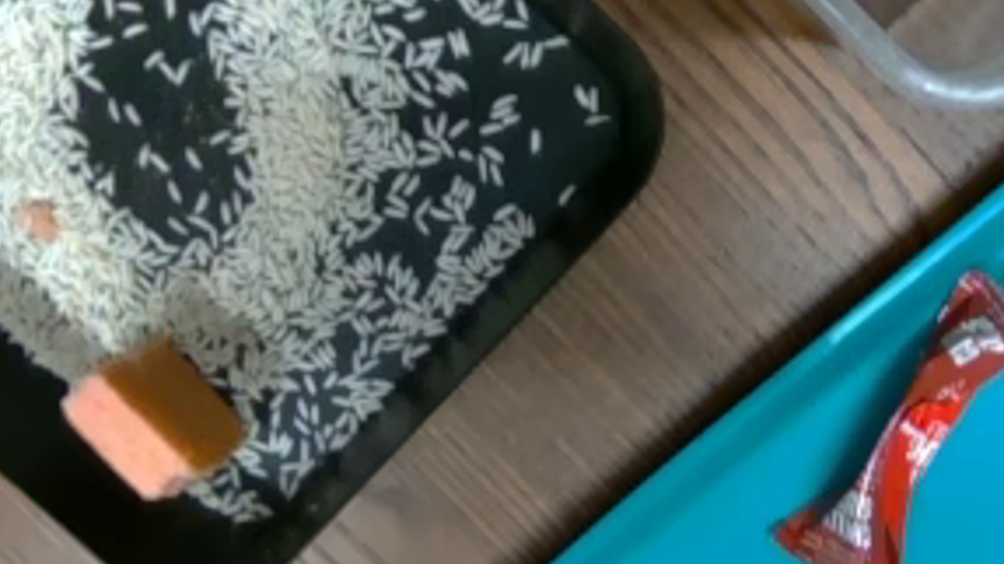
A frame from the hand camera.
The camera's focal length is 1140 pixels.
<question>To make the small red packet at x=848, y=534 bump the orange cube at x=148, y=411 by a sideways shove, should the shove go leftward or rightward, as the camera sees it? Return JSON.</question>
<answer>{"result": "leftward"}</answer>
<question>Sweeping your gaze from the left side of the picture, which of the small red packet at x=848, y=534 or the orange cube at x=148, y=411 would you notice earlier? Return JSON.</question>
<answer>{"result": "the orange cube"}</answer>
